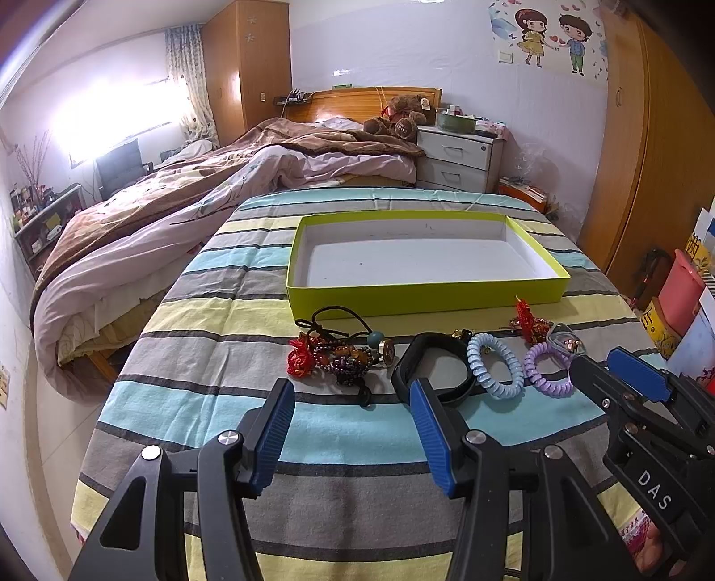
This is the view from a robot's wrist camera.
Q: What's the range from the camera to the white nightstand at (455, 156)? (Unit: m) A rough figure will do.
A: 1.12 m
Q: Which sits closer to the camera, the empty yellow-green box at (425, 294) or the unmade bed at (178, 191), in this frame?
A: The empty yellow-green box
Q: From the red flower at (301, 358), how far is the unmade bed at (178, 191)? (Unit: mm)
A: 857 mm
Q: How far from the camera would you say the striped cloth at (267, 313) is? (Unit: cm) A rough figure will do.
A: 23 cm
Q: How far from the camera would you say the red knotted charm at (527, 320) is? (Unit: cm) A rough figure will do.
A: 20 cm
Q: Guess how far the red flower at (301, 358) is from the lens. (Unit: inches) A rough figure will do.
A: 7 in
